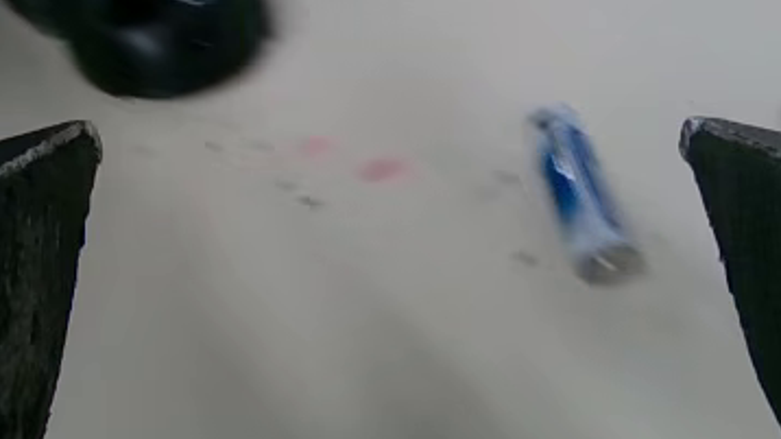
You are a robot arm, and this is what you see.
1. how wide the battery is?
0.014 metres
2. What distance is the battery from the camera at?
0.200 metres
